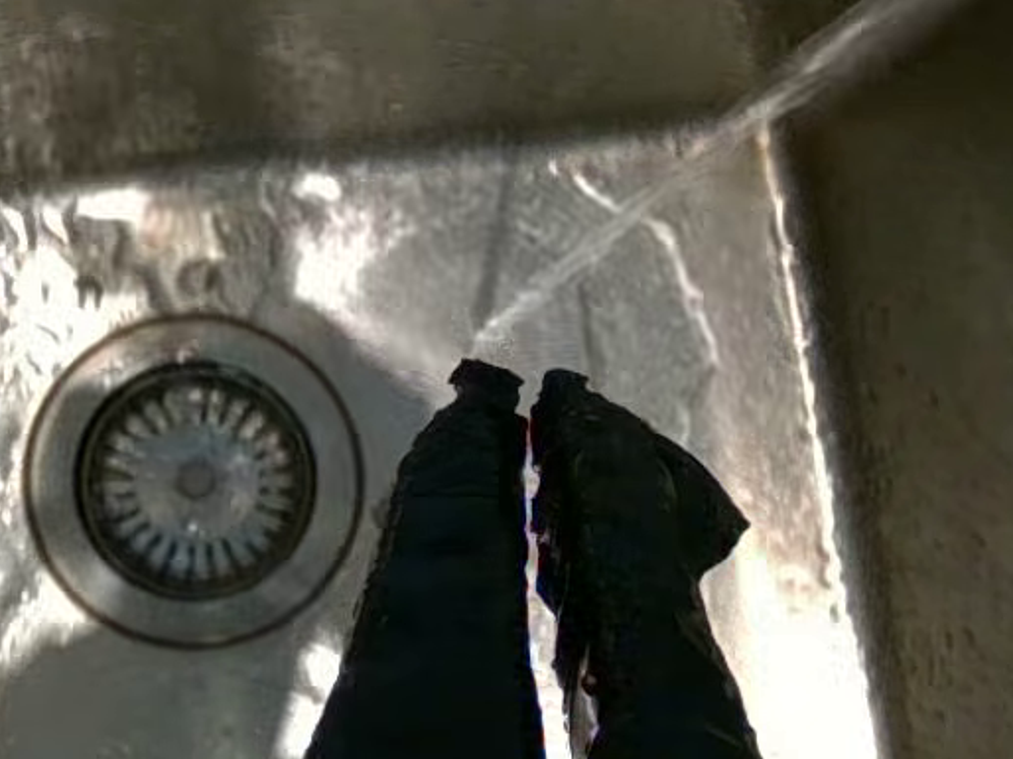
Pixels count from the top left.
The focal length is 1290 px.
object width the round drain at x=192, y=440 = 11 cm
